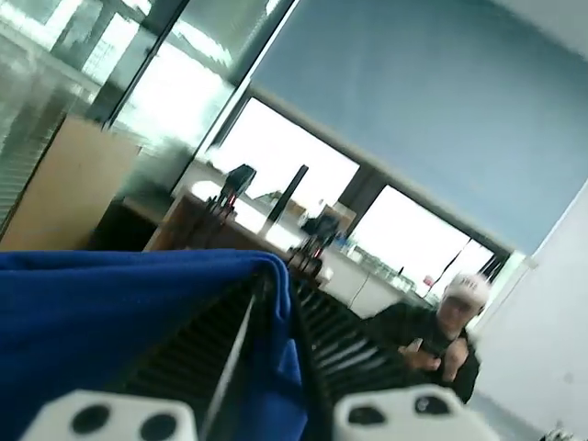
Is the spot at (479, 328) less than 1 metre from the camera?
Nope

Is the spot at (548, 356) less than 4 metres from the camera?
Yep

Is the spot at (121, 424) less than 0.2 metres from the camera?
Yep

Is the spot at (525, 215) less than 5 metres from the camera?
Yep

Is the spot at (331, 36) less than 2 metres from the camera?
Nope

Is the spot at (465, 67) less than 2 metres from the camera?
Nope

